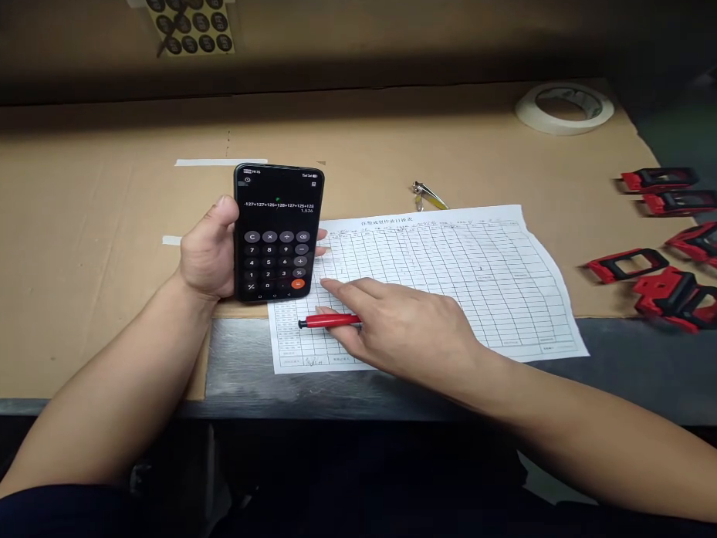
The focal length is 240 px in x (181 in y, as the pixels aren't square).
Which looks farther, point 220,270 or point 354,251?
point 354,251

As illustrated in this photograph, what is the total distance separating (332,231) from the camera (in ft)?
0.957

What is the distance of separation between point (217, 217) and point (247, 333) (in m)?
0.167

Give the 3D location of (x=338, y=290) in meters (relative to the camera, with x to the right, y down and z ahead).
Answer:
(-0.018, 0.024, 0.219)

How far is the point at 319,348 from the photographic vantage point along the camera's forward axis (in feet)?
0.829

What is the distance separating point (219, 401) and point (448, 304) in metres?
0.241

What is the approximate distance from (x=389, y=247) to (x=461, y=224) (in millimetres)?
88

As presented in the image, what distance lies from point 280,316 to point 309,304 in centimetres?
3.5

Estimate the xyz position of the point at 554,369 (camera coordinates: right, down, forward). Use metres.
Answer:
(0.181, 0.130, 0.317)

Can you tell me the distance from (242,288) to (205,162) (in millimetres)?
239

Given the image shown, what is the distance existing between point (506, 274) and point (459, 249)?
5.4cm

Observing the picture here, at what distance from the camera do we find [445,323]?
0.203 meters

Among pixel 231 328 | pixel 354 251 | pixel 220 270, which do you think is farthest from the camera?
pixel 354 251

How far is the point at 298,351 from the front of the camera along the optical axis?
246mm

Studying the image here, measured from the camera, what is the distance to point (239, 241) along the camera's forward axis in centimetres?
19.2

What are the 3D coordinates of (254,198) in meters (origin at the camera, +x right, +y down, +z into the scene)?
(-0.083, -0.078, 0.184)

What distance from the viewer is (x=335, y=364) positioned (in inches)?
9.94

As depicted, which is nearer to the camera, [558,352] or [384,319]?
[384,319]

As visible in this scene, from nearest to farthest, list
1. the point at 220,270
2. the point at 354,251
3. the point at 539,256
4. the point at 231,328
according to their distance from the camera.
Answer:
the point at 220,270 < the point at 231,328 < the point at 354,251 < the point at 539,256

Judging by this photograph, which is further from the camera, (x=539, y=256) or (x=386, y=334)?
(x=539, y=256)

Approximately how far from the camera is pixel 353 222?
0.300 meters

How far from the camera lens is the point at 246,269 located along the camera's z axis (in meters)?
0.207

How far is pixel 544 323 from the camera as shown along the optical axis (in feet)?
0.997
